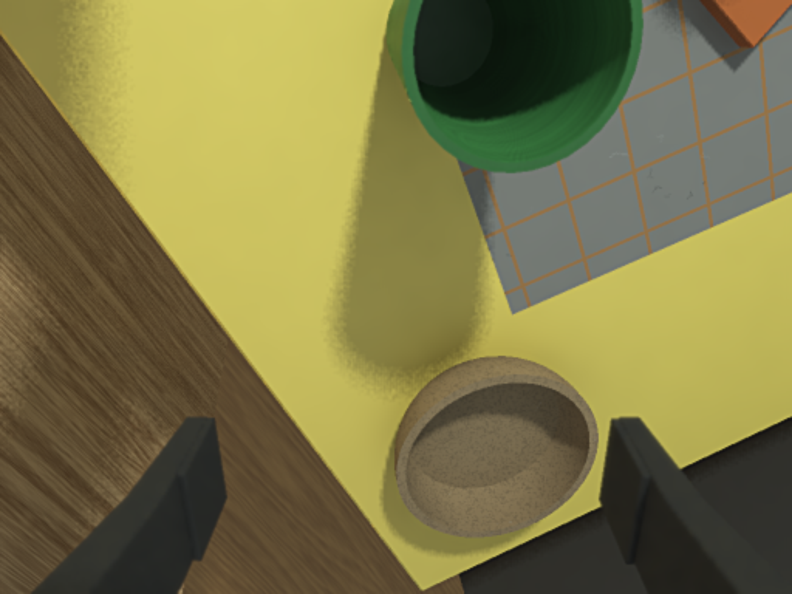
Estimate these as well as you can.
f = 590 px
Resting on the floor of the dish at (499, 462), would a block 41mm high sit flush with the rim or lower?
no

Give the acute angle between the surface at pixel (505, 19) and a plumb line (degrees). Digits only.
6

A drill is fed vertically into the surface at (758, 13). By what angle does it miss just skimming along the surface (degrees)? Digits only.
90

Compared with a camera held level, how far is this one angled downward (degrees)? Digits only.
62

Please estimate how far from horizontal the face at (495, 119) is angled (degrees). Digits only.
84

